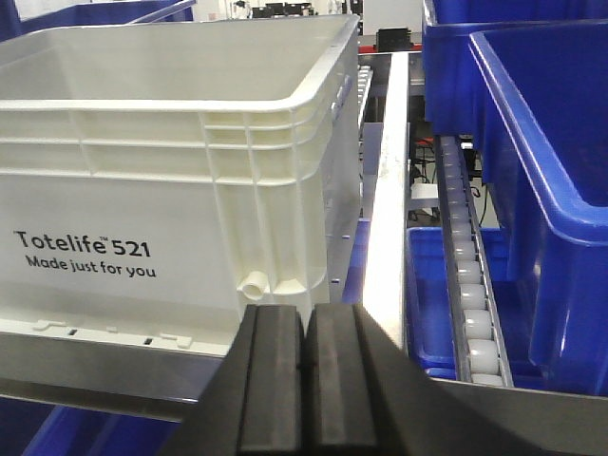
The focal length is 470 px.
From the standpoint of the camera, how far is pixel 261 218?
318 millimetres

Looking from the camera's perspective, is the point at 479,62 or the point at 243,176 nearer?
the point at 243,176

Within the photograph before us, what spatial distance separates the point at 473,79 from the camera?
26.19 inches

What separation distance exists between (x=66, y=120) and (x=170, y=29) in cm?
29.8

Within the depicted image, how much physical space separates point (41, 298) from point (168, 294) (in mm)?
128

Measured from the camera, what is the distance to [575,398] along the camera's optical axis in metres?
0.328

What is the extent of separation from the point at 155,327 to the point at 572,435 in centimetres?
32.7

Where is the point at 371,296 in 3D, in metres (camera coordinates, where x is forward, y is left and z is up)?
(0.412, -0.057, -0.077)

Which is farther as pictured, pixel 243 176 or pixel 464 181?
pixel 464 181

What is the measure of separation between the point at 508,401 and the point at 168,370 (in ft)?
0.877

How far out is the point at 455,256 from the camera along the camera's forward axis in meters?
0.510

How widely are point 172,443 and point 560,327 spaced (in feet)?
1.033

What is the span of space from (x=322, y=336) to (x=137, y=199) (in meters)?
0.268

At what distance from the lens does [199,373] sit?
389 mm

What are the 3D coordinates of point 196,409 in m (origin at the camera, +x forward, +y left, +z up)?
(0.075, 0.018, -0.032)

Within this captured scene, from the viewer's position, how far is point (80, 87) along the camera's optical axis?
610 mm

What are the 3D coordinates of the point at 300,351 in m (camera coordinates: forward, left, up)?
(0.093, 0.001, -0.028)

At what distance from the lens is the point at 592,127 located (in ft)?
2.092

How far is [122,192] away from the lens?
0.330m

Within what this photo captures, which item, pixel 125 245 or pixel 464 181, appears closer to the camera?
pixel 125 245

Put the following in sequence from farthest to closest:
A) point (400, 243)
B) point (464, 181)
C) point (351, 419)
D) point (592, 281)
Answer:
point (464, 181)
point (400, 243)
point (592, 281)
point (351, 419)

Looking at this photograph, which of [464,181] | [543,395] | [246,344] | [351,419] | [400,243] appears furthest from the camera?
[464,181]

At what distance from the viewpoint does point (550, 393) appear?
0.332 m
